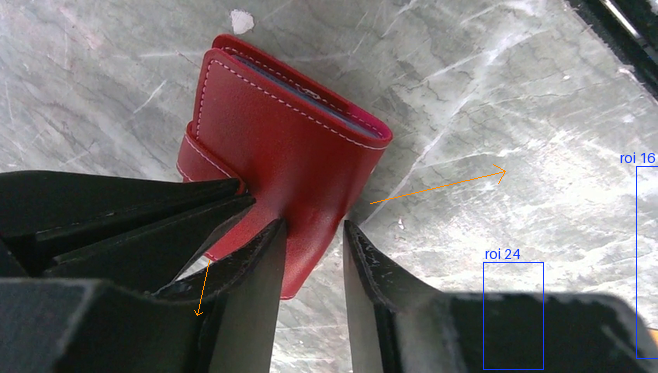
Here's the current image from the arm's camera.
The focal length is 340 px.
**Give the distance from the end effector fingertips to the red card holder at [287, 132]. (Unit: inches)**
1.8

